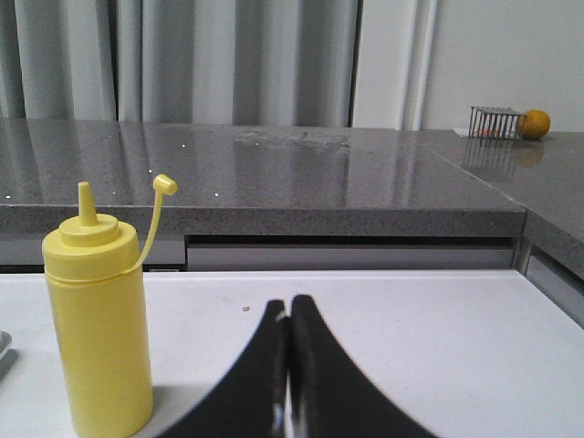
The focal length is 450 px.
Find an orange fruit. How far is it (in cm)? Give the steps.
Location: (534, 123)
Edges: (533, 109), (533, 139)
Span in the image = 139 - 109 = 30 px
Actual span: about 6.7 cm
Depth = focal length * actual span / span in the image = 450 * 6.7 / 30 = 100.5 cm
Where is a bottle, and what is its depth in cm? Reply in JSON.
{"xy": [94, 259], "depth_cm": 29.3}
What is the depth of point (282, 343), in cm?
8.8
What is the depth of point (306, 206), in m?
0.588
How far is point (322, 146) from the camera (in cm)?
92.5
